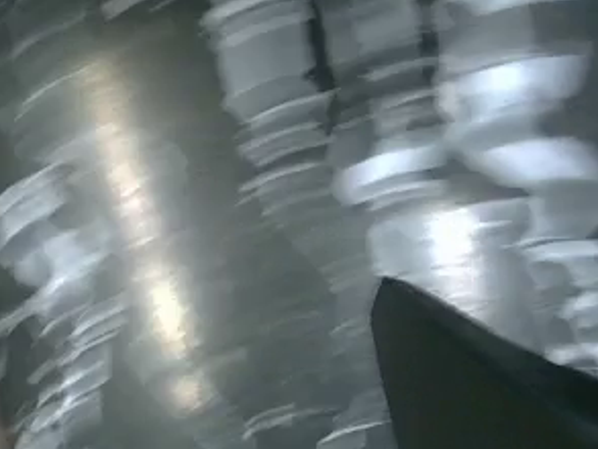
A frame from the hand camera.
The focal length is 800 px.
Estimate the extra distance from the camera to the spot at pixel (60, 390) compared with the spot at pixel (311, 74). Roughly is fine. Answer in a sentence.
The difference in camera distance, the spot at pixel (60, 390) minus the spot at pixel (311, 74), is 5 cm.
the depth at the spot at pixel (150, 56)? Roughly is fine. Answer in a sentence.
From the lens, the spot at pixel (150, 56) is about 27 cm away.
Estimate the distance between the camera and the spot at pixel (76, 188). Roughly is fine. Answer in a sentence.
From the lens, the spot at pixel (76, 188) is about 28 cm away.
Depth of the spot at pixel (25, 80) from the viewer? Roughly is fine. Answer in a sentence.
Along the camera's viewing axis, the spot at pixel (25, 80) is 27 cm out.
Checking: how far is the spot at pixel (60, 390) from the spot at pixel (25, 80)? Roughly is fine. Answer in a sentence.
A string stretched from the spot at pixel (60, 390) to the spot at pixel (25, 80) would measure 12 cm.
